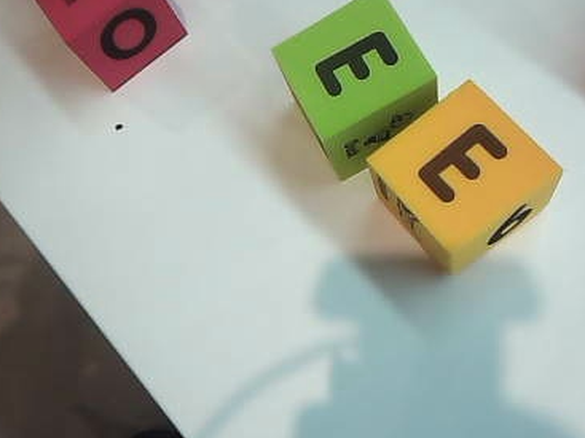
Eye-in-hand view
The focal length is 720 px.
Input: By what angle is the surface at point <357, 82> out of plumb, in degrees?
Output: 90°
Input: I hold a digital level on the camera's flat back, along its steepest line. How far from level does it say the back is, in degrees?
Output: 20°
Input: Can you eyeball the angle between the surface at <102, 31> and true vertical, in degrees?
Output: 4°
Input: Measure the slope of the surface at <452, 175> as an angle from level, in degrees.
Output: 1°
